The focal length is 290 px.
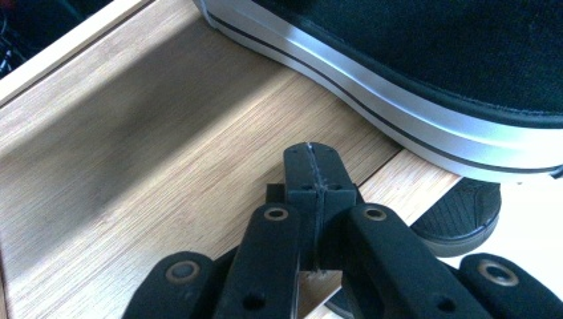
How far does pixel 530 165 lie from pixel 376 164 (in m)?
0.046

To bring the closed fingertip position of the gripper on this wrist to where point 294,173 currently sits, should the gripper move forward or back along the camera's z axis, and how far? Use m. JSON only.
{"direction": "back", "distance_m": 0.029}

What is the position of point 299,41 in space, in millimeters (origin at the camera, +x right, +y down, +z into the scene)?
(7, -47, 115)

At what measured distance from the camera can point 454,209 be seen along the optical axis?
0.195m

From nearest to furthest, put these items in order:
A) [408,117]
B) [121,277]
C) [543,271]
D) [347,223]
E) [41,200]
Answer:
[347,223], [408,117], [121,277], [41,200], [543,271]

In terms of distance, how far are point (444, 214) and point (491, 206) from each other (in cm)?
3.3

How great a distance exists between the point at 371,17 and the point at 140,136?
119 millimetres

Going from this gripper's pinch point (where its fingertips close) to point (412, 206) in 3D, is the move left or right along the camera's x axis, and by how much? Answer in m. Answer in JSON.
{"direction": "right", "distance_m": 0.036}

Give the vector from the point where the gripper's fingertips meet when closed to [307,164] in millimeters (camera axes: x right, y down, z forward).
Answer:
(-2, -6, -25)

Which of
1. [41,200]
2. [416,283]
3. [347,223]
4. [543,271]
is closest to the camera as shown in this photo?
[416,283]

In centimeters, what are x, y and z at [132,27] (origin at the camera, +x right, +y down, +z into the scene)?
(-9.9, -8.8, 18.9)

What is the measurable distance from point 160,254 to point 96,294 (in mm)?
30

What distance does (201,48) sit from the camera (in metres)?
0.165

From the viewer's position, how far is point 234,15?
5.56 inches

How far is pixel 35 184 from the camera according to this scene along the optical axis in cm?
15.0

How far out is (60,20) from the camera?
1.111 m

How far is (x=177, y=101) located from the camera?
0.151 m

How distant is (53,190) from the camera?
145mm

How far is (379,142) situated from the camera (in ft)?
0.374

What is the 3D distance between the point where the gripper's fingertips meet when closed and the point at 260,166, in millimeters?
21

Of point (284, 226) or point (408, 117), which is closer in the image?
point (284, 226)

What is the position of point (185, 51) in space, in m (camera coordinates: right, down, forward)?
(-0.056, -0.063, 0.167)

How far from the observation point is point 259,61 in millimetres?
149

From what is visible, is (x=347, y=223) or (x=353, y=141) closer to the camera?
(x=347, y=223)

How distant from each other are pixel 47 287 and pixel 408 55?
0.553ft

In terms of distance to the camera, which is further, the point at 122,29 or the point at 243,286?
the point at 122,29

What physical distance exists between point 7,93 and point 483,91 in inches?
10.09
